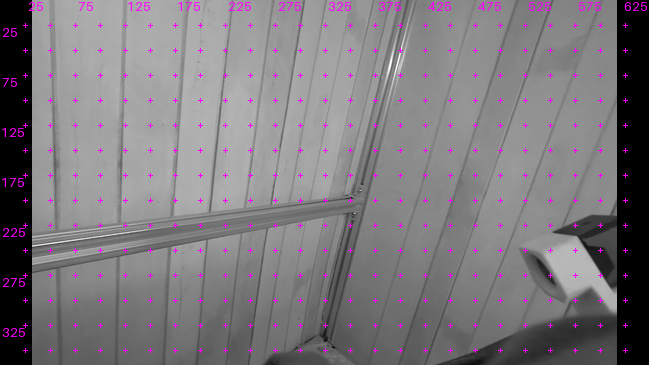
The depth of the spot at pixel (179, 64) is 405 mm.
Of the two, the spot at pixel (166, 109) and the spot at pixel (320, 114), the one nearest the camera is the spot at pixel (166, 109).
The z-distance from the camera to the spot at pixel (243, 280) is 603 mm.
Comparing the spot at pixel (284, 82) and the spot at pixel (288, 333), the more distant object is the spot at pixel (288, 333).
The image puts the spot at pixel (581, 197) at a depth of 597 mm.
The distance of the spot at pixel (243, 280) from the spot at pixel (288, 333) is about 252 mm.
